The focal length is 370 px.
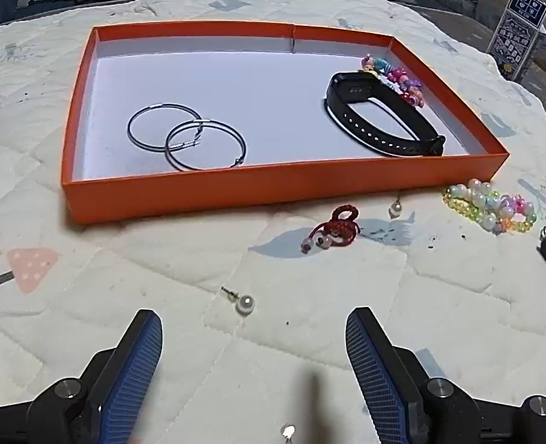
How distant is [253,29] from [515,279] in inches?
11.51

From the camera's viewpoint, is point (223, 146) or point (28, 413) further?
point (223, 146)

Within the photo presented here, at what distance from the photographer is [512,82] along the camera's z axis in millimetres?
412

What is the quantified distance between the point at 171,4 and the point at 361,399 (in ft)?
1.391

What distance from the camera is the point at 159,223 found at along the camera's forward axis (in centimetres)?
18.2

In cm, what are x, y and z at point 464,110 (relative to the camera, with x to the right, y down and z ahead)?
(16.6, -9.5, 27.9)

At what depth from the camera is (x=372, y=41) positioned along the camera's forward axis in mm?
344

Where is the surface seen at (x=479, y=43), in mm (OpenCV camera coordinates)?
(381, -320, 539)

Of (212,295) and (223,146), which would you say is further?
(223,146)

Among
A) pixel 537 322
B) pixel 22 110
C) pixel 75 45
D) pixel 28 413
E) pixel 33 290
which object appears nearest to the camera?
pixel 28 413

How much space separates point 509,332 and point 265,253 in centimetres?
14.7

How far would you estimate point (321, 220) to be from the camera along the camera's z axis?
0.204 metres

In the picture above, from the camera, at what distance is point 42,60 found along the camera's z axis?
270 mm

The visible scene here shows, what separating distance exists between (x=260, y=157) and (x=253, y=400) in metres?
0.142

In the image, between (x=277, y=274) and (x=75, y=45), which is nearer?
(x=277, y=274)

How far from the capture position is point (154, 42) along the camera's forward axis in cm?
28.1

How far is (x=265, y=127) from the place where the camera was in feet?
0.803

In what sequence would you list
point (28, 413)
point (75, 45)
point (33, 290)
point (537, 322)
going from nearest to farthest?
point (28, 413) < point (33, 290) < point (537, 322) < point (75, 45)

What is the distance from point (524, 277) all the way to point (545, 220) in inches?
2.97

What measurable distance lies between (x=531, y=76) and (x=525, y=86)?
9.4 centimetres

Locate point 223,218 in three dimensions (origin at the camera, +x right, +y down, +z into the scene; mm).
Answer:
(-26, -2, 192)

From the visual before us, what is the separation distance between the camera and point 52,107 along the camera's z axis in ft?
0.747

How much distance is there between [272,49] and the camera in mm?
321
